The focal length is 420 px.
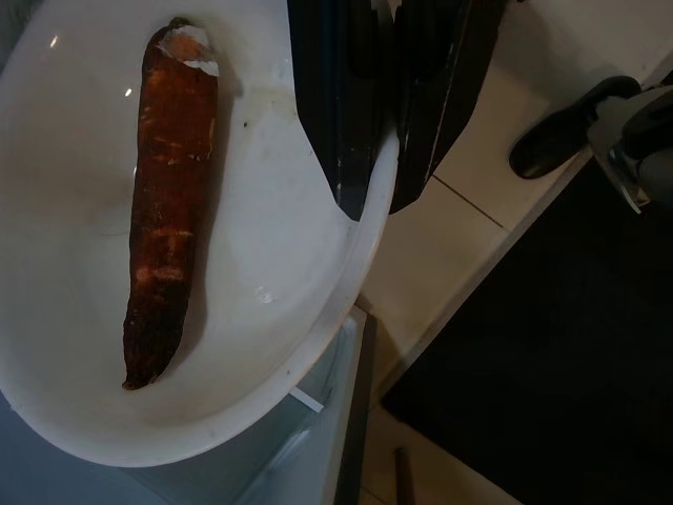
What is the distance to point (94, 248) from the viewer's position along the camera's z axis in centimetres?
16.2

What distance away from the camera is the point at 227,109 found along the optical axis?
0.524 feet

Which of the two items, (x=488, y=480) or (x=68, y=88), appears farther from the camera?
(x=488, y=480)

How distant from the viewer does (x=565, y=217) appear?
667 millimetres

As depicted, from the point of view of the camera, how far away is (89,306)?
15.3 centimetres

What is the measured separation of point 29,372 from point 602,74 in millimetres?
743

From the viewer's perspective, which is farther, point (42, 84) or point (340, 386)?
point (340, 386)

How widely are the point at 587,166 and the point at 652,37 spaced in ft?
0.612

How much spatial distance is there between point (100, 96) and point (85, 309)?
0.285 ft

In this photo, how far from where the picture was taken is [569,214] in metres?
0.665

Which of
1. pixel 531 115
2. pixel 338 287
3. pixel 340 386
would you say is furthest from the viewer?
pixel 531 115

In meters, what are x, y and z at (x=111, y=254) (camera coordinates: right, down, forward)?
(-0.088, -0.002, 0.162)

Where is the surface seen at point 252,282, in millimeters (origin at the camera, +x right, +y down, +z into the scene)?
(-28, 7, 138)

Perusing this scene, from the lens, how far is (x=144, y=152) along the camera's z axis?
0.544 ft

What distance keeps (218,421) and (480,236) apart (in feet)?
2.180

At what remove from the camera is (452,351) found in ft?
2.497

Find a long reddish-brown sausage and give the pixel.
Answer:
(168, 199)

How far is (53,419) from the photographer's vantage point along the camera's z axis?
0.113 metres

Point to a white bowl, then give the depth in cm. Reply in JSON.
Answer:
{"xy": [263, 294], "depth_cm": 13.4}
